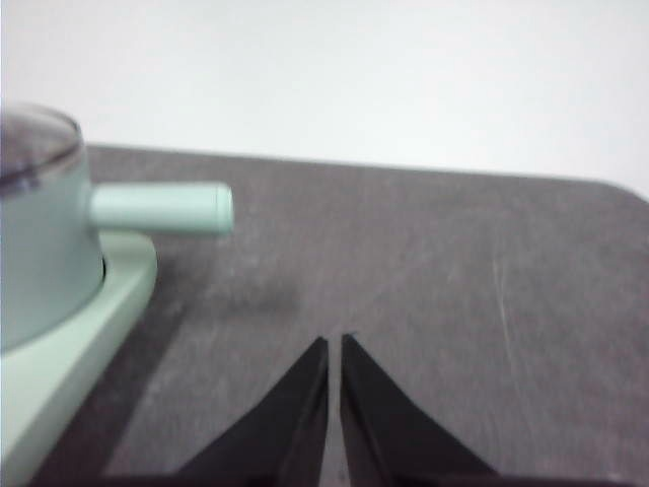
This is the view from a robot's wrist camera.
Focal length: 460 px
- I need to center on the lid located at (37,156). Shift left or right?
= left
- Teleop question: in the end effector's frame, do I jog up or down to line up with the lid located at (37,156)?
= up
